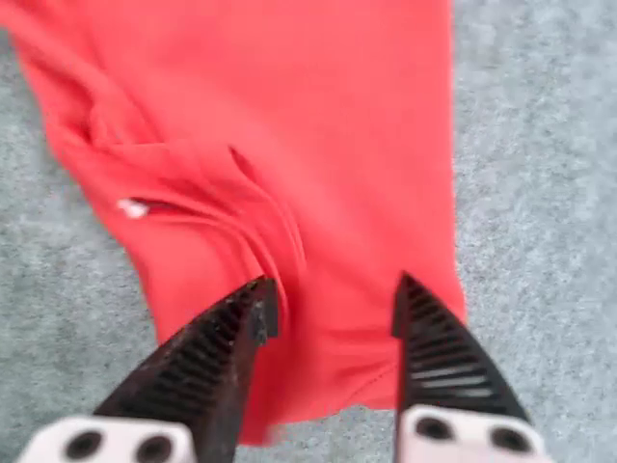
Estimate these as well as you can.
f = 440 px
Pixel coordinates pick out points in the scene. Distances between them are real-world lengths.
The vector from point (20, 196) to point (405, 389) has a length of 14 cm.
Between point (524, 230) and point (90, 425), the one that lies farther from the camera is point (524, 230).
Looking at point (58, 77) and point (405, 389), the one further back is point (58, 77).
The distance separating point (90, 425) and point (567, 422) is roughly 30 cm.
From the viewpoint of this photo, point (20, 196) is 15 cm away.
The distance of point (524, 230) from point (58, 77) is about 20 cm.
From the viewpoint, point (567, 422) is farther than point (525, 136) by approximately 10 cm.
